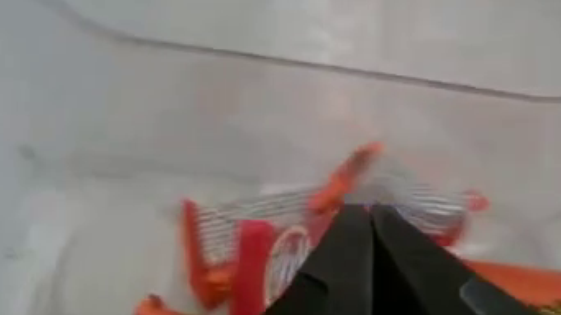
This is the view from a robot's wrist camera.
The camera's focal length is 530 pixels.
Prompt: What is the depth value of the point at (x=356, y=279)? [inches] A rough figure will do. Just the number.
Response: 3

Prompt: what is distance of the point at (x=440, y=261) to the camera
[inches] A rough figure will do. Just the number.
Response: 3

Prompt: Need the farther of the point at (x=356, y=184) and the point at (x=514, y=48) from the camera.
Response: point at (x=514, y=48)

